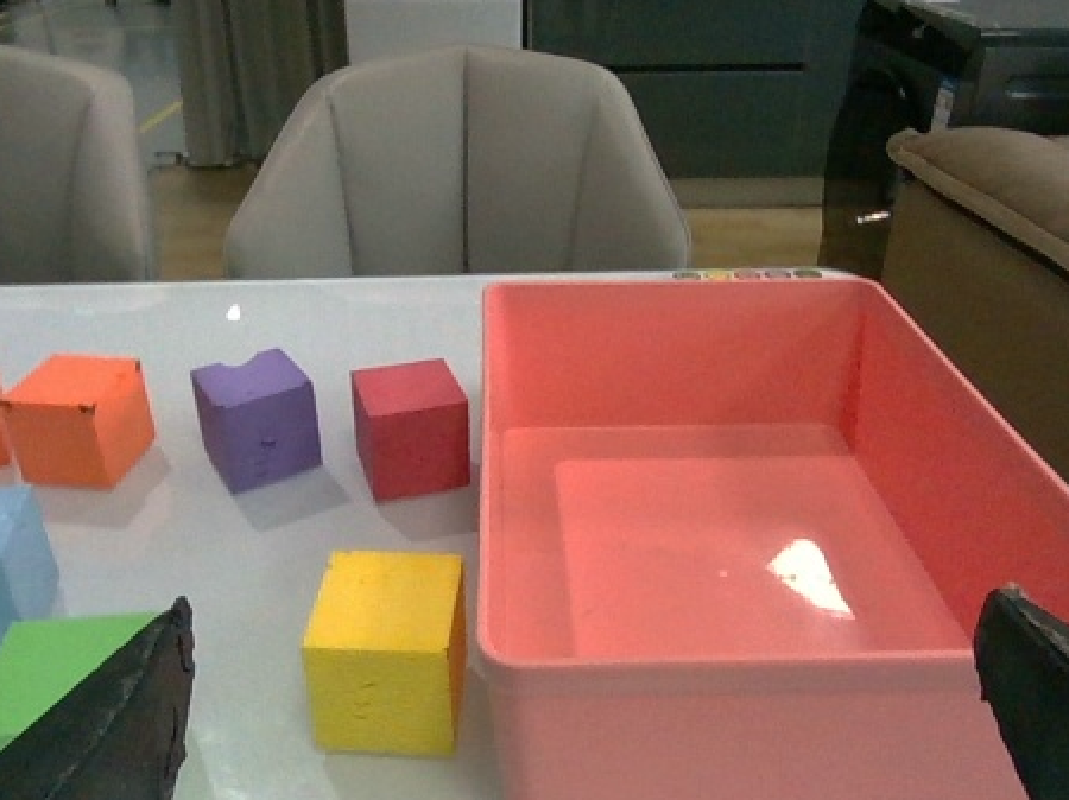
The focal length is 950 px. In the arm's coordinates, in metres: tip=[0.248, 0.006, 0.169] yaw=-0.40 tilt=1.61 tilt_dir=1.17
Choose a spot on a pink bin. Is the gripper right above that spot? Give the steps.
Pink bin: pixel (754, 758)
Going straight down, the gripper lands: below the picture
Gap right in the picture: about 0.087 m
Gap up in the picture: about 0.163 m
Picture right, in the arm's axes = (cos(yaw), sin(yaw)) = (cos(-0.40), sin(-0.40)) = (0.921, -0.389)
Picture up, in the arm's axes = (-sin(yaw), cos(yaw)) = (0.389, 0.921)
Move = gap right * picture right + gap up * picture up = 0.087 * (0.921, -0.389) + 0.163 * (0.389, 0.921) = (0.144, 0.116) m
Target = tip + move = (0.248, 0.006) + (0.144, 0.116) = (0.392, 0.122) m
Distance to move = sqrt(0.144^2 + 0.116^2) = 0.185 m
Lined up (within 0.02 m)? 0.185 >= 0.02, so no
